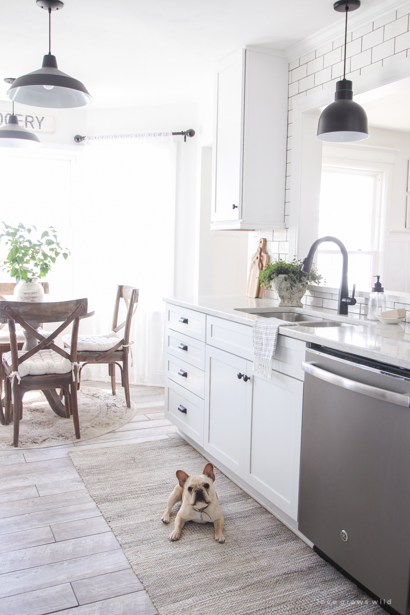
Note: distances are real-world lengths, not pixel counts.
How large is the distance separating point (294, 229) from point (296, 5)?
1201 mm

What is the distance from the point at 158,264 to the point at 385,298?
101 inches

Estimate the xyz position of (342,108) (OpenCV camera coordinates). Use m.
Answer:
(0.63, -0.91, 2.21)

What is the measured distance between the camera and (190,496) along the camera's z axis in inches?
82.0

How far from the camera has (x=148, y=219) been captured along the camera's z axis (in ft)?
14.5

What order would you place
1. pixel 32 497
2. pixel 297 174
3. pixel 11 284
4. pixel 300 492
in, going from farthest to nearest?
pixel 11 284
pixel 297 174
pixel 32 497
pixel 300 492

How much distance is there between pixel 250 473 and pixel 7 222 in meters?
3.36

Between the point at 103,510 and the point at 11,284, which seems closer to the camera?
the point at 103,510

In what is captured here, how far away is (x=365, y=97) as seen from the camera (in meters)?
2.63

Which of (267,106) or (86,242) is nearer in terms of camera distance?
(267,106)

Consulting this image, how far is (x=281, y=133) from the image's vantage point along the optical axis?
3.12 metres

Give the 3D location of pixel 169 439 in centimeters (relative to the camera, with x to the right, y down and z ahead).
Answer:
(-23, 86, 318)

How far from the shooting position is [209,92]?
4016 mm

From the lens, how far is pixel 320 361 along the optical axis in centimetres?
181

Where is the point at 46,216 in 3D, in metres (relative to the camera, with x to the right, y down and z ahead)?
(-1.50, -0.86, 4.60)

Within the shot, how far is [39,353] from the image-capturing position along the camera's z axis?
11.1 ft

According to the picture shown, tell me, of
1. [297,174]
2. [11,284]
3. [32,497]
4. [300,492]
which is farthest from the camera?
[11,284]

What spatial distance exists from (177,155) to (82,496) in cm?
309

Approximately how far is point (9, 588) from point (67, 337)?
2.20 m

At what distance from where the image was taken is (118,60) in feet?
11.0

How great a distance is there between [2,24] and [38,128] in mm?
1696

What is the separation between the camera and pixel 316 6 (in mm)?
2453

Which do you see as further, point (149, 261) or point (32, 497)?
point (149, 261)
